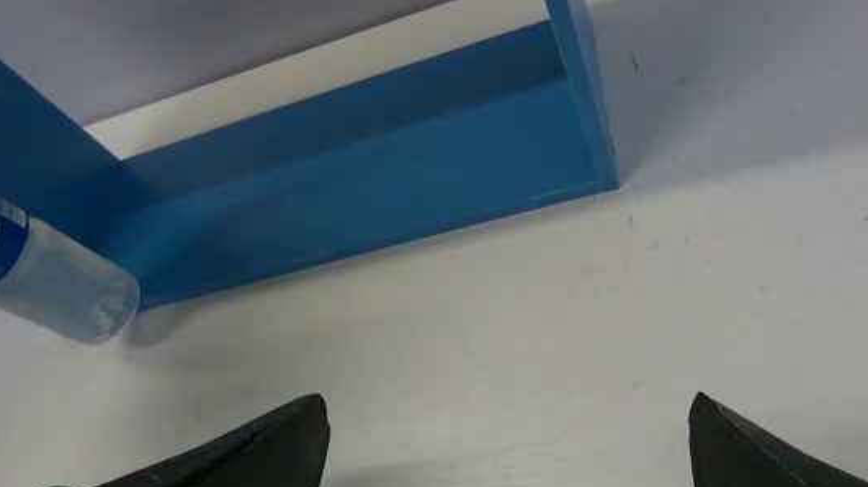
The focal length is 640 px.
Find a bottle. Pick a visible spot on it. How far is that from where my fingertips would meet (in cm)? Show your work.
Where the fingertips would meet: at (505, 414), depth ≈ 14.9 cm
Bottle: at (51, 281), depth ≈ 45.5 cm
Ahead = object depth − fingertip depth = 45.5 − 14.9 = 30.6 cm
Right of the fingertips ≈ -33.7 cm
Down from the fingertips ≈ -5.6 cm
Straight-line distance = √(ahead² + right² + down²) = √(30.6² + (-33.7)² + (-5.6)²) = 45.9 cm
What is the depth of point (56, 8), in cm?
63.2
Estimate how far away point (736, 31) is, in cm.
49.8
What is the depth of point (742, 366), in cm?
36.8
